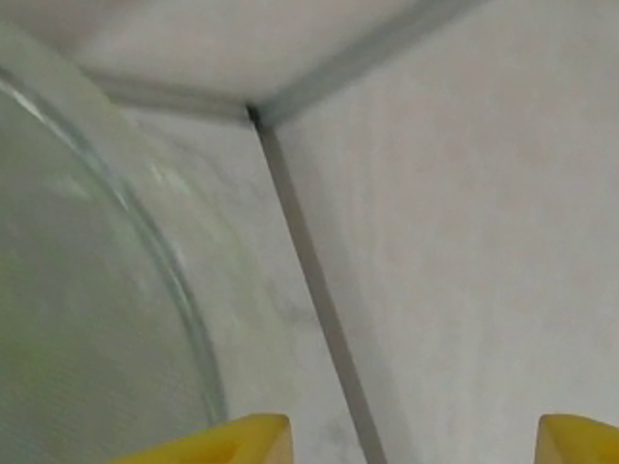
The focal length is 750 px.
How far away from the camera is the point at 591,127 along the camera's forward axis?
0.693 metres

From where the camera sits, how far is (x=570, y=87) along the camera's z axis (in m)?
0.705

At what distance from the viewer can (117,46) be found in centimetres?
70.0

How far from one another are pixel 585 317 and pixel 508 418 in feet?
0.441

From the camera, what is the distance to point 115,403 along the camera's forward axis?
0.292 metres

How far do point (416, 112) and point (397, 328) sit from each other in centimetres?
23.9

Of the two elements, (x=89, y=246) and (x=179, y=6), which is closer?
(x=89, y=246)

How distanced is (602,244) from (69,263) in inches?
21.36

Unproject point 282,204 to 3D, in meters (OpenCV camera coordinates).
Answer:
(-0.028, -0.032, 0.869)

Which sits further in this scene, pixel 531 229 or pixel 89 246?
pixel 531 229

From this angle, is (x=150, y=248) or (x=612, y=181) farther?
(x=612, y=181)

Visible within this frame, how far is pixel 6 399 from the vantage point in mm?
329

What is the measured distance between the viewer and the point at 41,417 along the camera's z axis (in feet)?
1.039

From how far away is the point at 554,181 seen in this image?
0.716m

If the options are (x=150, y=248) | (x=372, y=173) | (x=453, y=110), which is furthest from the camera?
(x=372, y=173)

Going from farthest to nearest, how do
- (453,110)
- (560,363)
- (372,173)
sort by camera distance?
(372,173) > (453,110) > (560,363)

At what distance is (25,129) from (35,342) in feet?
0.307

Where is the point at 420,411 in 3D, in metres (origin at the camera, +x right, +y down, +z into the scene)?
(0.122, 0.195, 0.813)

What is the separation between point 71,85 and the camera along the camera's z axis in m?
0.266

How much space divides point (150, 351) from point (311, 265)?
58.2 cm

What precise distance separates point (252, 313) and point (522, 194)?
1.699 ft

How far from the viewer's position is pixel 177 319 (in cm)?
27.8

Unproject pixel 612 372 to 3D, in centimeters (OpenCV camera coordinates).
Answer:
(28.7, 13.4, 68.4)
